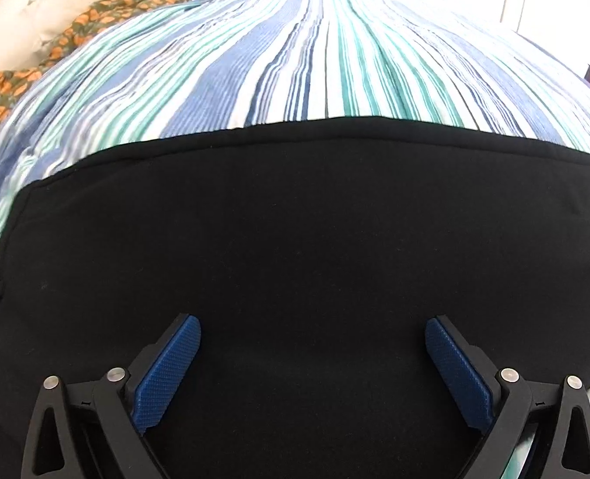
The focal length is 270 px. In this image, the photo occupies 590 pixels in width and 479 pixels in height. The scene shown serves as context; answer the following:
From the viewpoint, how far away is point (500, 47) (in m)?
0.313

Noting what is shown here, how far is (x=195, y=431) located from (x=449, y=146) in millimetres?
196

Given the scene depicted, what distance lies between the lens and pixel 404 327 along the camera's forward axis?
0.097 m

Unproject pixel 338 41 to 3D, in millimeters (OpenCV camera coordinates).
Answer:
(48, -234, 253)

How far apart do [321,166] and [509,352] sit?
0.130m

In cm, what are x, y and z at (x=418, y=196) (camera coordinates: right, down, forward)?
(6.2, -2.2, 12.4)

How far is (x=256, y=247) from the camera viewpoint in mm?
117

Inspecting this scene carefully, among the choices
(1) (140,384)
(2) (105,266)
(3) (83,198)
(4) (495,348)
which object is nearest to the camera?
(1) (140,384)

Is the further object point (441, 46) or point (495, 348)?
point (441, 46)

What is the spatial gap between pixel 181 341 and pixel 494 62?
45.4cm

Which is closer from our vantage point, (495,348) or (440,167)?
(495,348)

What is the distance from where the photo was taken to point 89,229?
126 millimetres

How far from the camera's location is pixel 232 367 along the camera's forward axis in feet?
0.307

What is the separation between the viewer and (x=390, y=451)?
7.0cm

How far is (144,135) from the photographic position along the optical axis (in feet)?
0.535

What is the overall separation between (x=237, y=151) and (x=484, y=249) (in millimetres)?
140

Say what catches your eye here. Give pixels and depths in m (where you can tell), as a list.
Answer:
- striped bedspread (315,52): 0.231 m
- black pants (306,231): 0.119 m
- orange-patterned cloth (96,17)

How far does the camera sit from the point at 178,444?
7.5 centimetres
